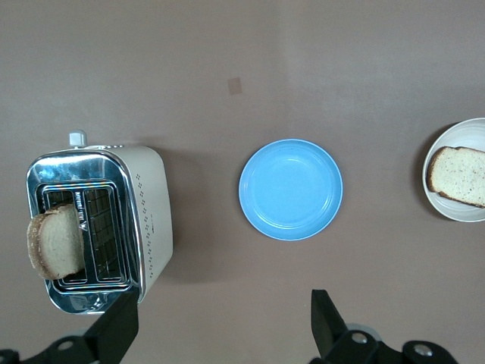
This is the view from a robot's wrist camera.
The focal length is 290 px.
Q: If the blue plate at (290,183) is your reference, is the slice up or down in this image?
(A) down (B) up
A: (A)
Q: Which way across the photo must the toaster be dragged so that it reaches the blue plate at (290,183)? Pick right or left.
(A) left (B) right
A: (B)
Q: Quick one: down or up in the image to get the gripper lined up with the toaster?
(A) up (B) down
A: (A)
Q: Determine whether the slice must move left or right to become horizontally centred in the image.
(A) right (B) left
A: (A)
